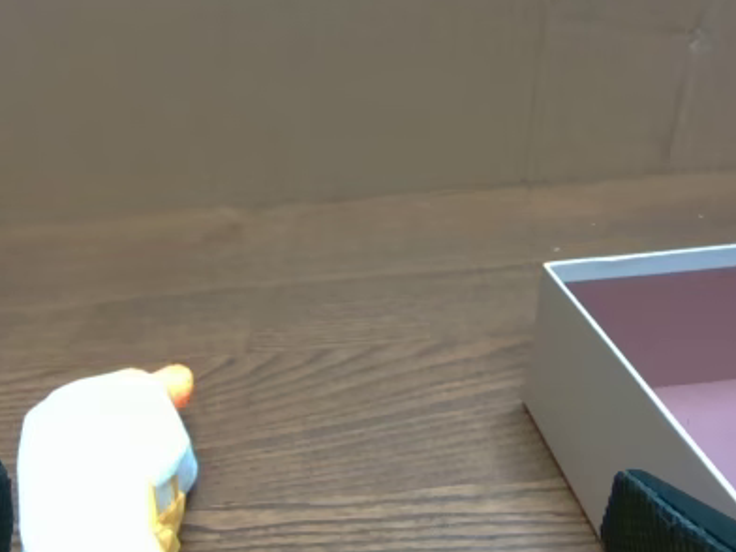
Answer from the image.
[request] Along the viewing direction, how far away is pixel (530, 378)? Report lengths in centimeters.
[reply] 34.1
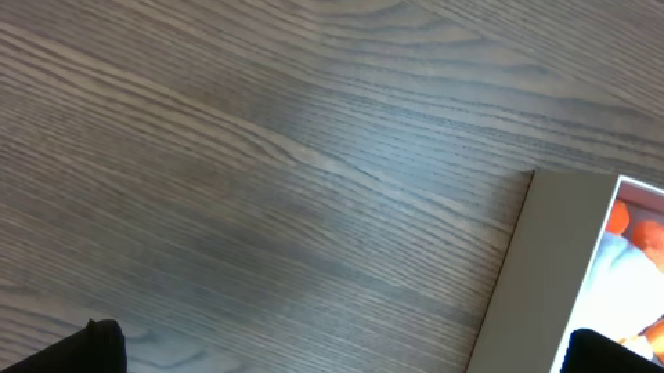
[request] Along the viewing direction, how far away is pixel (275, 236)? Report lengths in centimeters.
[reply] 32.1
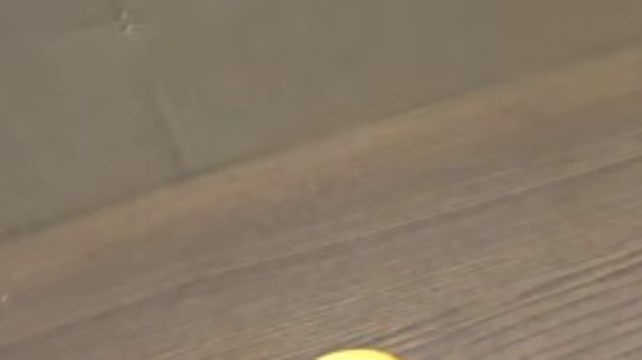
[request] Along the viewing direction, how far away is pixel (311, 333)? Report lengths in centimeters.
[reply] 43.0
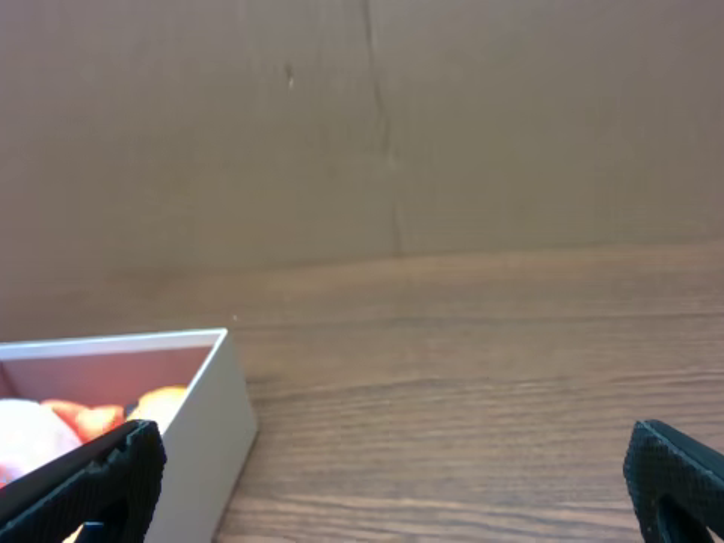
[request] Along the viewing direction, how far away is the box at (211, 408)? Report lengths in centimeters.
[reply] 31.3
